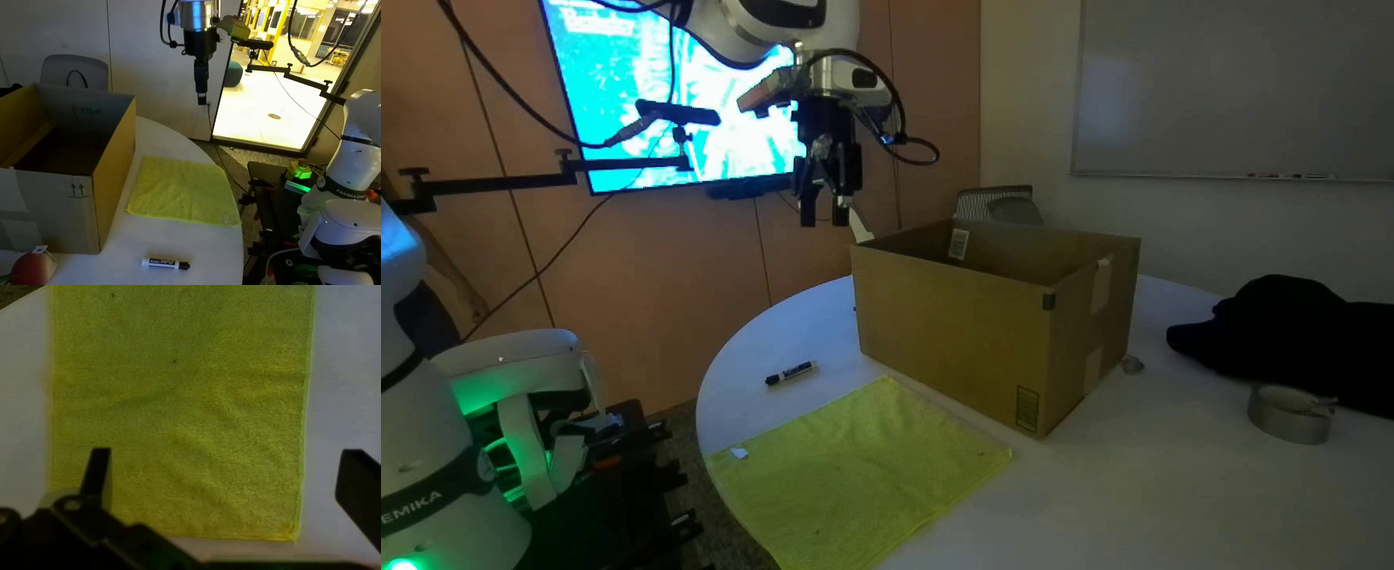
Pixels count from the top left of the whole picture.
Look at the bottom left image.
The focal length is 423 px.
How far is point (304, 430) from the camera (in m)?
0.515
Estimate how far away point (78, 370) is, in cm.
54.3
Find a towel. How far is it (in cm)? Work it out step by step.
Position in the image: (179, 367)
Endpoints: (49, 376), (307, 388)
Size in pixels = √((307 - 49)² + (388 - 376)²) = 258 px
Real size ≈ 32.4 cm
Depth = focal length · real size / size in pixels = 423 · 32.4 / 258 = 53.1 cm
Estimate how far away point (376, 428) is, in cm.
50.3
